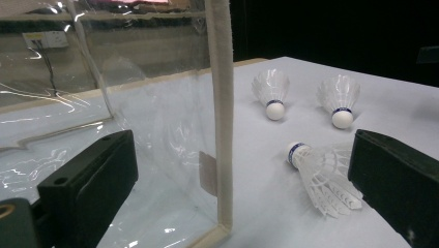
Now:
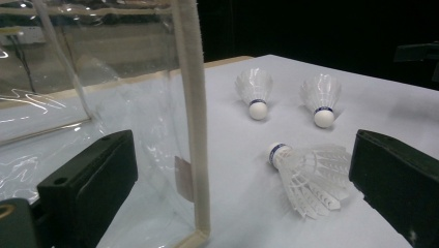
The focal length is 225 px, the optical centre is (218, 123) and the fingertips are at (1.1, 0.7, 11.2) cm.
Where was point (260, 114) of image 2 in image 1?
[277, 114]
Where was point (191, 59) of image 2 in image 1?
[221, 56]
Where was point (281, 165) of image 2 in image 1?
[301, 164]
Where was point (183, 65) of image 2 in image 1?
[214, 62]
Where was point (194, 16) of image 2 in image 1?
[226, 14]
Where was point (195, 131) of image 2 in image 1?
[221, 126]
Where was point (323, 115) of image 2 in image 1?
[341, 116]
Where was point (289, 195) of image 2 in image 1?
[310, 194]
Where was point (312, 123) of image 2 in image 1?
[330, 124]
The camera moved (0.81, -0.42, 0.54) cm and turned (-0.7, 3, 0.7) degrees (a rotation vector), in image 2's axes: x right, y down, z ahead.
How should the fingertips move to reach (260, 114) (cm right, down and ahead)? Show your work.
In image 1: (277, 114)
Lens distortion: small
Without the rotation = (277, 114) rotated by (0.7, -3, -0.7) degrees = (264, 111)
Disparity in x = 264 - 260 = 4 px, too small to triangulate
Depth by eye ~ 31.5 cm
Right of the camera = (x - centre x) * depth / focal length = (260 - 218) * 31.5 / 225 = 5.9 cm
Down from the camera = (y - centre y) * depth / focal length = (114 - 123) * 31.5 / 225 = -1.3 cm
Offset = (right, down, depth) - fingertips = (5.9, -1.3, 31.5) - (1.1, 0.7, 11.2) = (4.8, -2.0, 20.3) cm
Between the fingers? no
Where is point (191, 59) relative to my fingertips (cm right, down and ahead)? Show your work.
In image 1: (221, 56)
Lens distortion: small
Without the rotation = (221, 56) rotated by (0.7, -3, -0.7) degrees = (208, 53)
Disparity in x = 208 - 191 = 17 px
Pixels from centre = 208 - 218 = -10 px
Depth = (focal length * move right - pixels from centre * move ahead) / disparity = (225 * 0.81 - (-10) * 0.54) / 17 = (182.25 - (-5.4)) / 17 = 187.65 / 17 = 11.0 cm
Right of the camera = (x - centre x) * depth / focal length = (191 - 218) * 11.0 / 225 = -1.3 cm
Down from the camera = (y - centre y) * depth / focal length = (59 - 123) * 11.0 / 225 = -3.1 cm
Offset = (right, down, depth) - fingertips = (-1.3, -3.1, 11.0) - (1.1, 0.7, 11.2) = (-2.4, -3.8, -0.2) cm
Between the fingers? no
